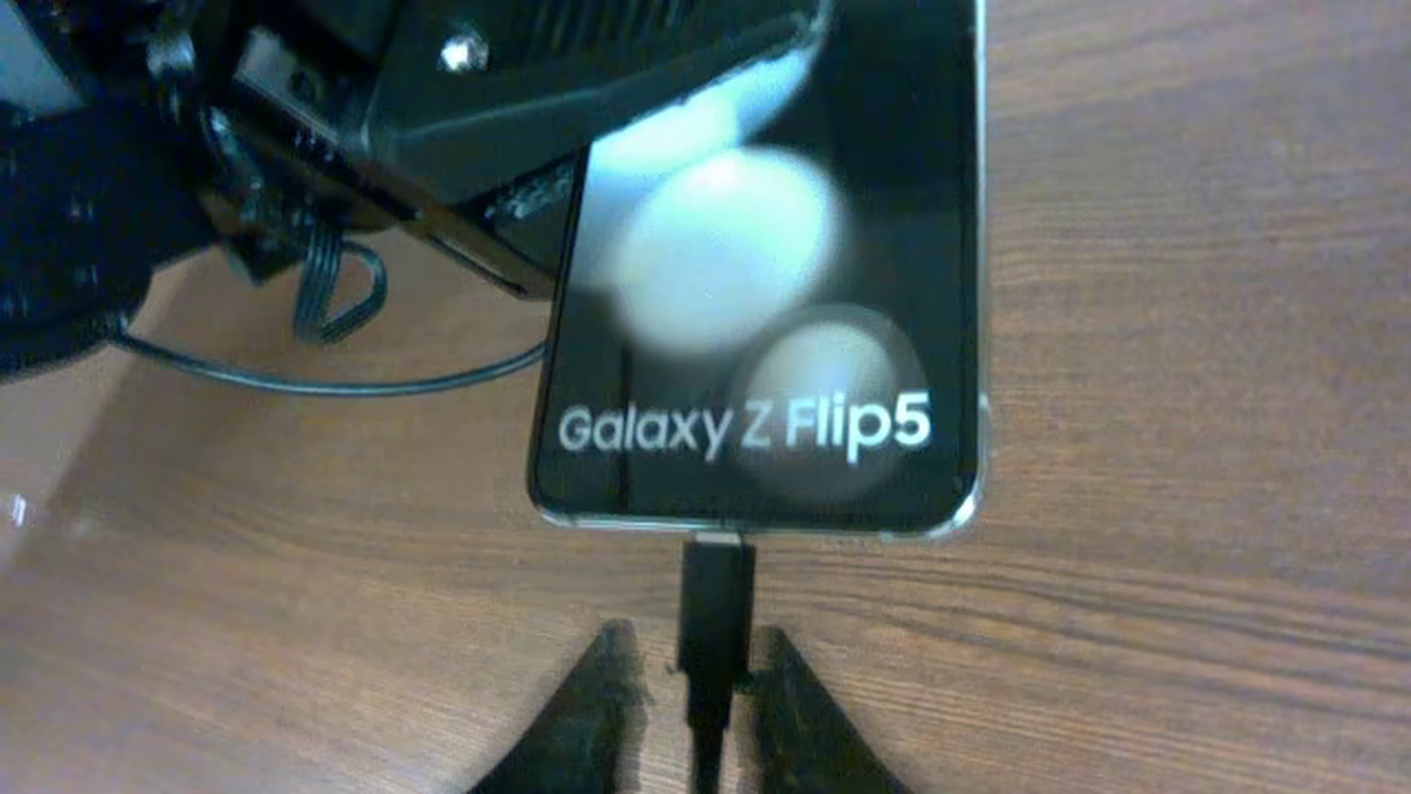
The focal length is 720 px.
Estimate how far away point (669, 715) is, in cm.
30.1
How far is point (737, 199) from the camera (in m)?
0.11
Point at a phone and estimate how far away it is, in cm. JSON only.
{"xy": [761, 393], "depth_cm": 9.4}
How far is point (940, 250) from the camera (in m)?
0.09
